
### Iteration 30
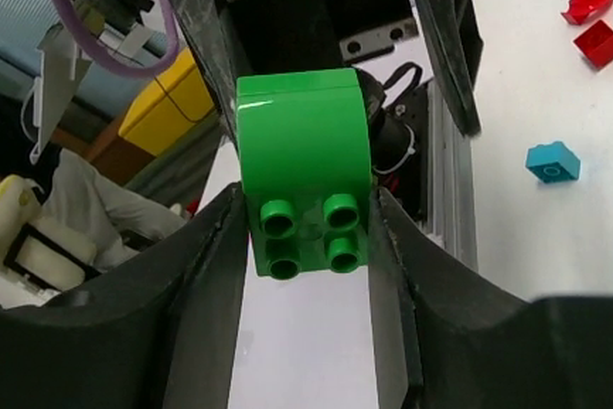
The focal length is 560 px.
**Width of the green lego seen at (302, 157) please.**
3.2 cm


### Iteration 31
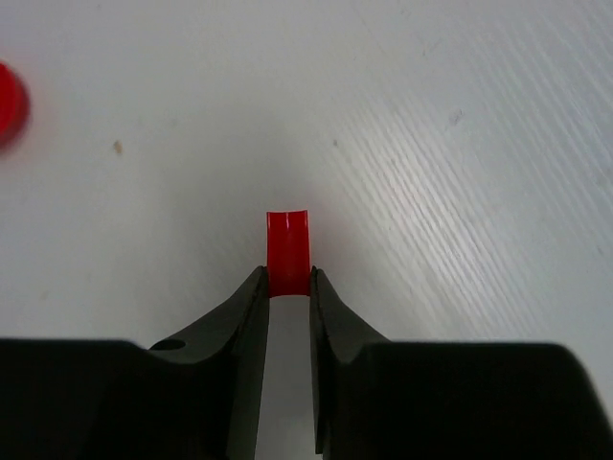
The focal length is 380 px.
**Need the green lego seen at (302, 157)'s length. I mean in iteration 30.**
5.3 cm

